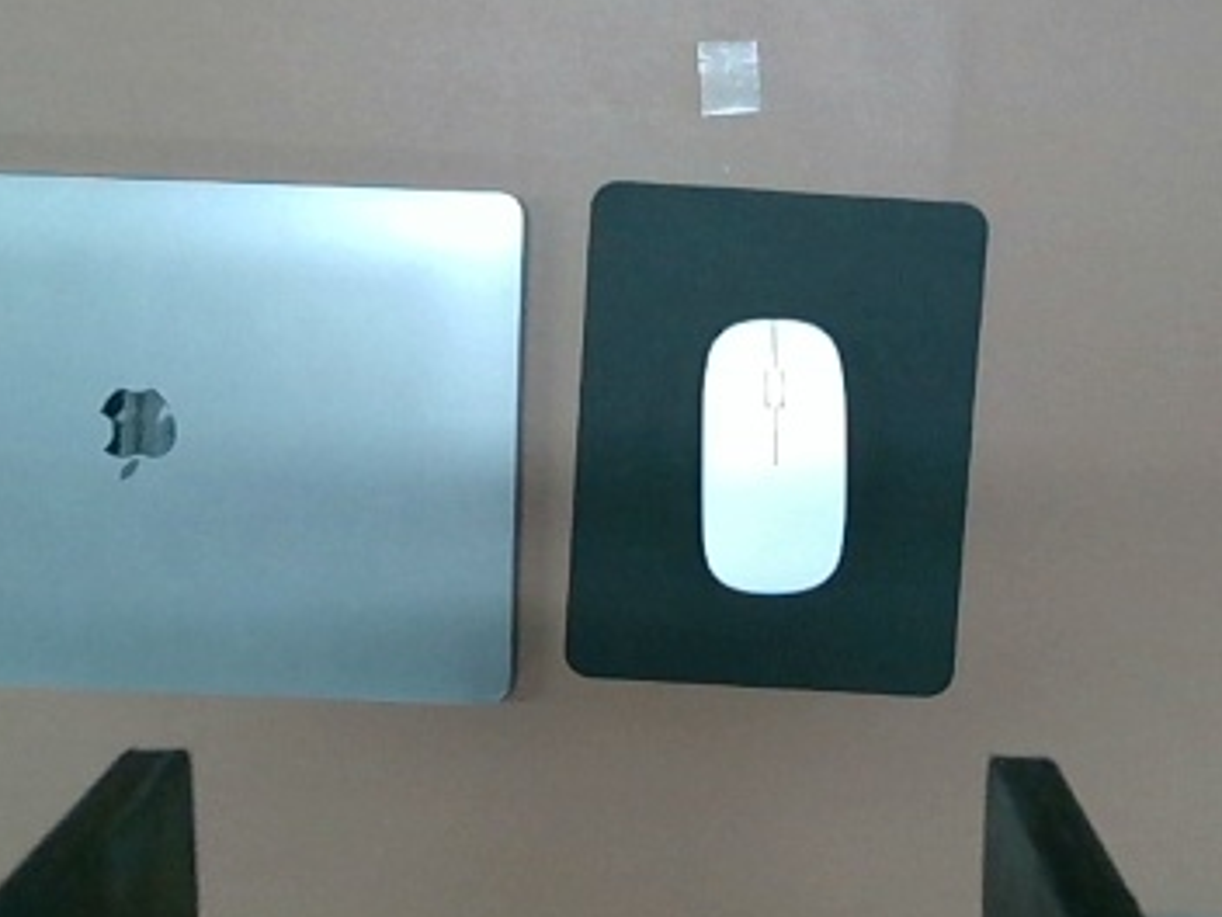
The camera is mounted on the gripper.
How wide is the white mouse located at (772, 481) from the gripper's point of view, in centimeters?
5.8 centimeters.
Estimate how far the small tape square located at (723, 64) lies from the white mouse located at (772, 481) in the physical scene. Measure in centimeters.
17.0 centimeters.
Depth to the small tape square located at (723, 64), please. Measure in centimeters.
54.5 centimeters.
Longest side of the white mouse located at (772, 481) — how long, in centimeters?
11.1 centimeters.
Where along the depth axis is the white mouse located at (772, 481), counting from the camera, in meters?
0.549 meters.
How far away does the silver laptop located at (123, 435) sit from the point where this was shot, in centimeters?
53.8 centimeters.
